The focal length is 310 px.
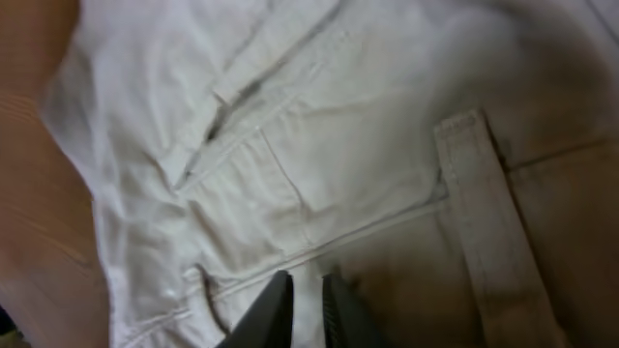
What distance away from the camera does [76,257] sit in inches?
13.54

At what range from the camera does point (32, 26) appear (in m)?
0.32

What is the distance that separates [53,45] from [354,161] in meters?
0.34

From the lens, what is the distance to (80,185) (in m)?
0.31

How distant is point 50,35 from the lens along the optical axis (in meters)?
0.29

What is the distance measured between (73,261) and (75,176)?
109 mm

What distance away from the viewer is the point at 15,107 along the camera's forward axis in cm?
37.9

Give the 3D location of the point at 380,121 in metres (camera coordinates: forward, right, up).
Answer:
(0.091, 0.021, 0.015)

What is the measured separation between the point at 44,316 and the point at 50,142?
0.28m

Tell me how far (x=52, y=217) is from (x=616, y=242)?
1.559ft

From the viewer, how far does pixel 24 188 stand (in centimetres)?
40.7

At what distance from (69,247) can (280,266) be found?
14.16 inches

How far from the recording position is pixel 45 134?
13.34 inches

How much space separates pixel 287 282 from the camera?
0.08 meters

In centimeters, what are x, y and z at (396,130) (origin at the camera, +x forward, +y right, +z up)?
(8.9, 2.5, 1.2)

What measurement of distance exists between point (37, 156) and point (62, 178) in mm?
68

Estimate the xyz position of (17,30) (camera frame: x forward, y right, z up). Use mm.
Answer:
(337, -312, 154)

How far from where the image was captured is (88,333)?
360mm
